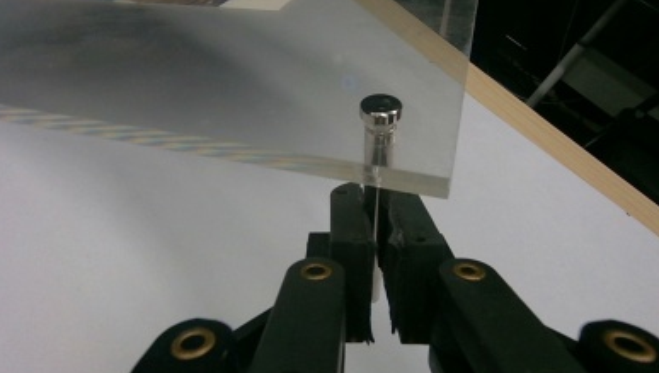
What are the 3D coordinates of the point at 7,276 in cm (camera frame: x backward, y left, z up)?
(-14.2, 12.2, -3.4)

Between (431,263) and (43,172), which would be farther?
(43,172)

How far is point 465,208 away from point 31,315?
0.724 feet

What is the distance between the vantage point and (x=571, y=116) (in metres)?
1.64

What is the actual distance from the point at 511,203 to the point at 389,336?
0.14m

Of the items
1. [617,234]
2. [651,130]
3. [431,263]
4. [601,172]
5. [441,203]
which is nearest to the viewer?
[431,263]

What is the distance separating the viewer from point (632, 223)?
27.2cm

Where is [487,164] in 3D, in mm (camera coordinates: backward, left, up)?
(-269, -117, 16)

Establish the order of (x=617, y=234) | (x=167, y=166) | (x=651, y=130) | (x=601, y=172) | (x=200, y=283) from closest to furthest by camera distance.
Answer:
(x=200, y=283) → (x=167, y=166) → (x=617, y=234) → (x=601, y=172) → (x=651, y=130)

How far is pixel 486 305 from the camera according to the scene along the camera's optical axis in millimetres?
59

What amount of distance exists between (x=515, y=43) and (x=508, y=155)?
1404 mm

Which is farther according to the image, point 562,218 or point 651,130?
point 651,130

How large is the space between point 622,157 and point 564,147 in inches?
24.51

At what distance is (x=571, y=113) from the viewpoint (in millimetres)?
1644

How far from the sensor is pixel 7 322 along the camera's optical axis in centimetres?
13.4

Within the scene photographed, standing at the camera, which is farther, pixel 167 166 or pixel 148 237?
pixel 167 166

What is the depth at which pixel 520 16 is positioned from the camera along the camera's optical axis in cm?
136.1

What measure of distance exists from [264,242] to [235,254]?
1.5 centimetres

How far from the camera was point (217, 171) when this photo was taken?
199 mm

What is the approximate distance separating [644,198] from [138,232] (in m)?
0.42

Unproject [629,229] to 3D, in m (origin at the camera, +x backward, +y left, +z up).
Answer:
(-0.267, -0.224, -0.032)

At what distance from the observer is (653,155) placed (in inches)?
32.47

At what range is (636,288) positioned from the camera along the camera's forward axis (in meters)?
0.23
